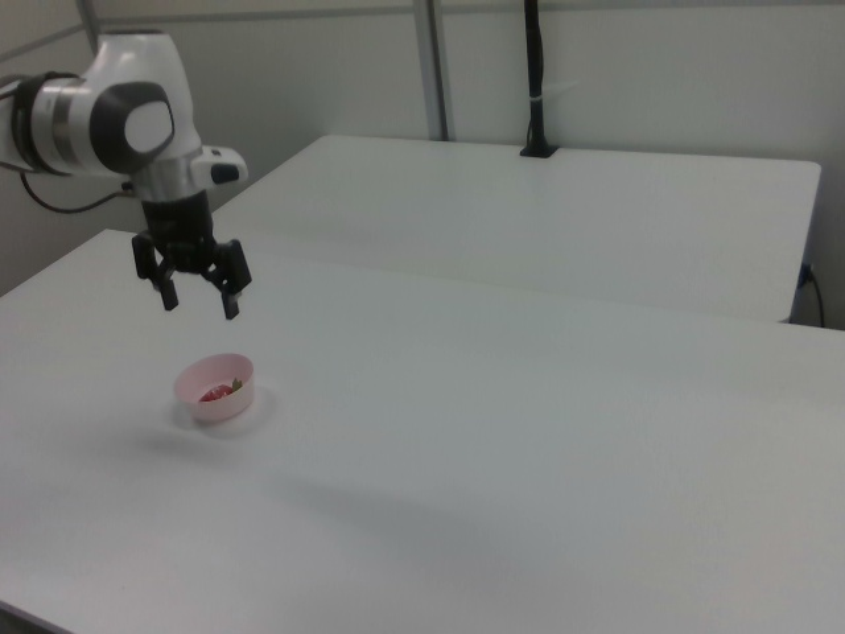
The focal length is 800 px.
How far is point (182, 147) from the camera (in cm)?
89.6
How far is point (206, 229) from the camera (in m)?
0.96
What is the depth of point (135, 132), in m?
0.80
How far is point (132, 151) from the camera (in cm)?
80.3
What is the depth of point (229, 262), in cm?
95.9
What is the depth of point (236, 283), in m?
0.97
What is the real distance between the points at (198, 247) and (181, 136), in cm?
13.8
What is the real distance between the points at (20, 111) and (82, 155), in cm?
7.8
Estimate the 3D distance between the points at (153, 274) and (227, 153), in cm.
19.2
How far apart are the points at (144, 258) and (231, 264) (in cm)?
12.9
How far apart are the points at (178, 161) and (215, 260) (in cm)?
14.6
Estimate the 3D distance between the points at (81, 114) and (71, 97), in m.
0.02
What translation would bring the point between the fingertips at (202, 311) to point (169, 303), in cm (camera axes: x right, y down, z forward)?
-4.4, -1.0, 0.5
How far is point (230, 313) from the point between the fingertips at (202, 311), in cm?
5.0
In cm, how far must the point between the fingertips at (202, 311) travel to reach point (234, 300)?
6.1
